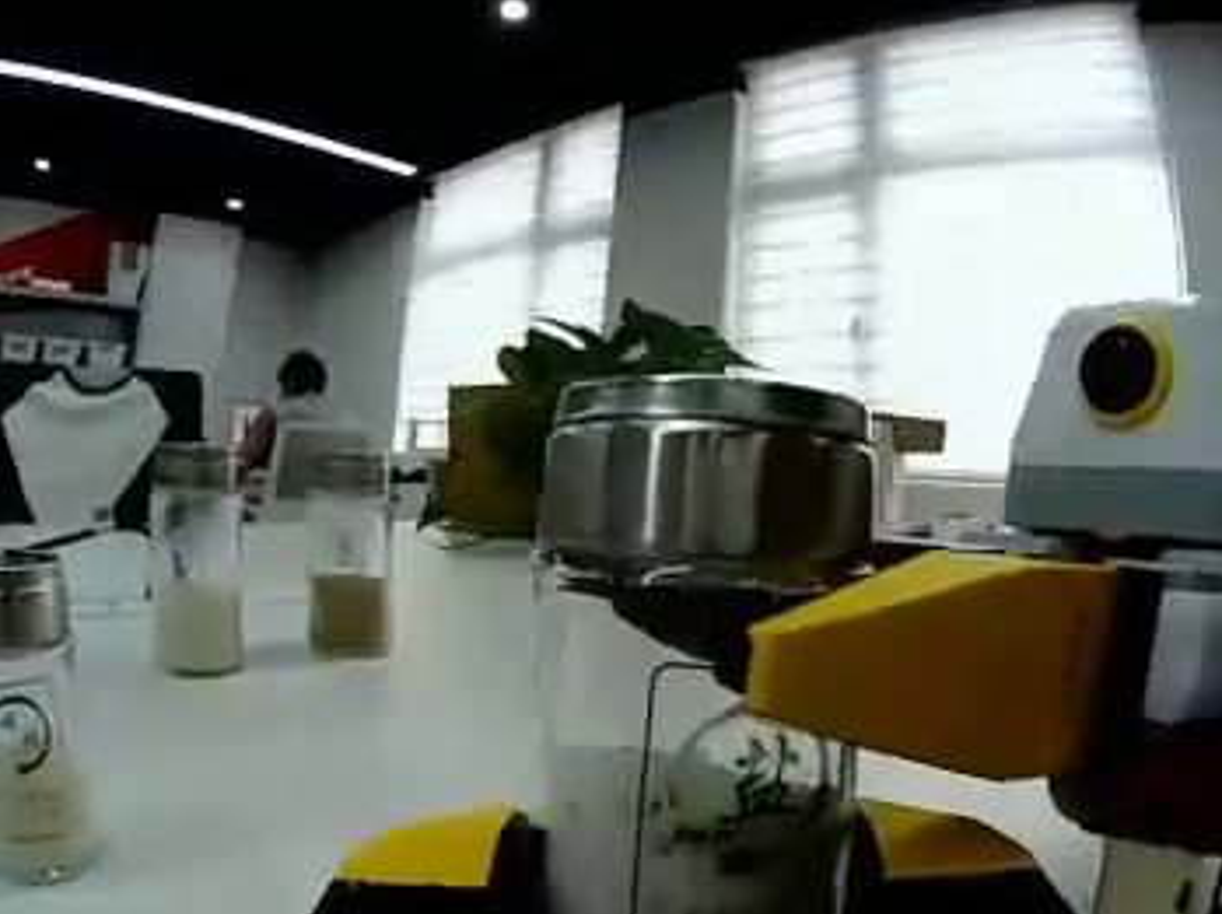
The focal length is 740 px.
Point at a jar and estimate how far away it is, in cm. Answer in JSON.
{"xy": [197, 478], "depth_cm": 31.0}
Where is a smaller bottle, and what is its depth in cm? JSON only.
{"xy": [344, 520], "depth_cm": 38.9}
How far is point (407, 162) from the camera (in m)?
3.696
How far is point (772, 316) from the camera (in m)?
2.731
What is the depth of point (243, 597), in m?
0.513
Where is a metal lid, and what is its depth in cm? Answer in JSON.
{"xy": [688, 397], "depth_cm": 9.0}
